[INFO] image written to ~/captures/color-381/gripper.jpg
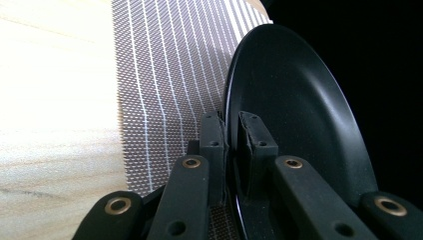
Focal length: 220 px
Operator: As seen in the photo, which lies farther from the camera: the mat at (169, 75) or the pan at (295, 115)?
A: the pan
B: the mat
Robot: A
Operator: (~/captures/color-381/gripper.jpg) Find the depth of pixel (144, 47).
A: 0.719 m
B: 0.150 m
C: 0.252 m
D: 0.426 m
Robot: B
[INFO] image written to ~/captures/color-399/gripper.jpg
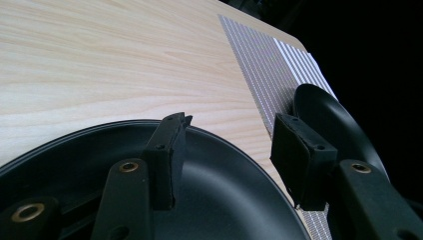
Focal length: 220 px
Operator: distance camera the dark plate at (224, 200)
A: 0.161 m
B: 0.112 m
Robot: A
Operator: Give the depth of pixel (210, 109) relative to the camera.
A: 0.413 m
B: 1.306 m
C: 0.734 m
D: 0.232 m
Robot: D
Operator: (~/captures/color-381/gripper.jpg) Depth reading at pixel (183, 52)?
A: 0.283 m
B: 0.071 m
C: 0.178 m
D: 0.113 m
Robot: C
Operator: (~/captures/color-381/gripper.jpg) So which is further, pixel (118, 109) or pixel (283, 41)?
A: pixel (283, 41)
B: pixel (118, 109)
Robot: A
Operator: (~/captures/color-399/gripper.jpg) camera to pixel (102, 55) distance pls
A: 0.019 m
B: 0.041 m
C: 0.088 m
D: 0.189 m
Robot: D
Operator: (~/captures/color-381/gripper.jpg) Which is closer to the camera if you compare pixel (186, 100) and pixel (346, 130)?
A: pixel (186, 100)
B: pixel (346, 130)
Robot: A
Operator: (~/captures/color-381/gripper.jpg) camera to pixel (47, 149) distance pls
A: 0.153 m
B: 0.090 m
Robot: B
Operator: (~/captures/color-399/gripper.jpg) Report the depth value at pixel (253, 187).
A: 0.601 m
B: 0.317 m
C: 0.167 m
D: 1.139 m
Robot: C
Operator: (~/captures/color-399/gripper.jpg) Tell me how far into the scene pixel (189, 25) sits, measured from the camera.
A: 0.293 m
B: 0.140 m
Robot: A
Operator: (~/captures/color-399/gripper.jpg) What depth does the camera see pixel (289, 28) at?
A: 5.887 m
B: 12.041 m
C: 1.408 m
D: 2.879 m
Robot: C
